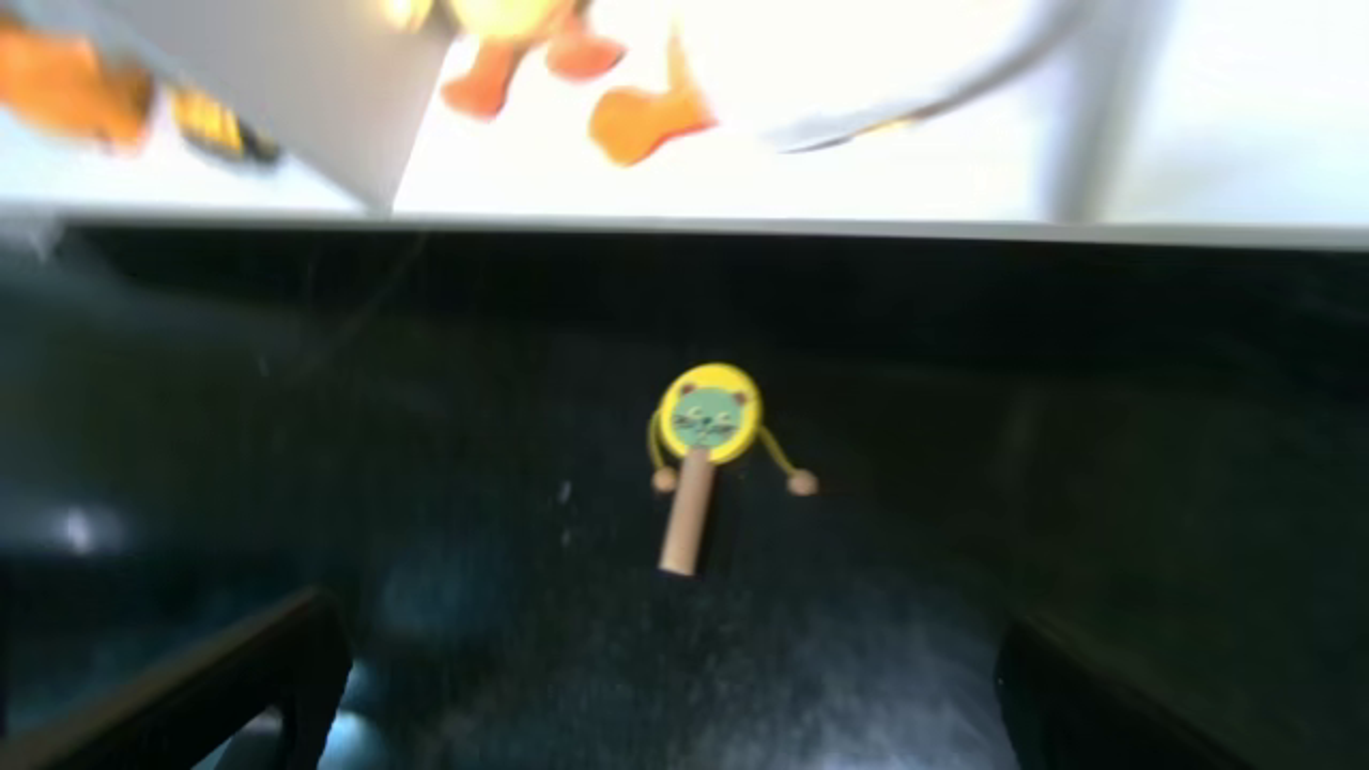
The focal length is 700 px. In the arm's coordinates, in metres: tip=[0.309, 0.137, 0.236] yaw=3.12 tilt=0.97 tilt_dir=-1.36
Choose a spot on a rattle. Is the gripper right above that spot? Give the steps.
Rattle: pixel (702, 460)
Going straight down, the gripper lands at: (901, 622)
Error right in the picture ≈ -0.087 m
Error up in the picture ≈ 0.074 m
Picture right, in the arm's axes = (cos(yaw), sin(yaw)) = (cos(3.12), sin(3.12)) = (-1.000, 0.022)
Picture up, in the arm's axes = (-sin(yaw), cos(yaw)) = (-0.022, -1.000)
Move = error right × picture right + error up × picture up = -0.087 × (-1.000, 0.022) + 0.074 × (-0.022, -1.000) = (0.085, -0.076) m
New position = tip + move = (0.309, 0.137) + (0.085, -0.076) = (0.394, 0.061) m
Distance to move = √(0.085² + (-0.076)²) = 0.114 m
Lined up (within 0.02 m)? 0.114 ≥ 0.02, so no
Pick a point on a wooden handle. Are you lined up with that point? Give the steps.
Wooden handle: pixel (685, 529)
Going straight down, the gripper lands at: (901, 622)
Error right in the picture ≈ -0.095 m
Error up in the picture ≈ 0.041 m
Picture right, in the arm's axes = (cos(yaw), sin(yaw)) = (cos(3.12), sin(3.12)) = (-1.000, 0.022)
Picture up, in the arm's axes = (-sin(yaw), cos(yaw)) = (-0.022, -1.000)
Move = error right × picture right + error up × picture up = -0.095 × (-1.000, 0.022) + 0.041 × (-0.022, -1.000) = (0.094, -0.043) m
New position = tip + move = (0.309, 0.137) + (0.094, -0.043) = (0.403, 0.094) m
Distance to move = √(0.094² + (-0.043)²) = 0.103 m
Lined up (within 0.02 m)? 0.103 ≥ 0.02, so no
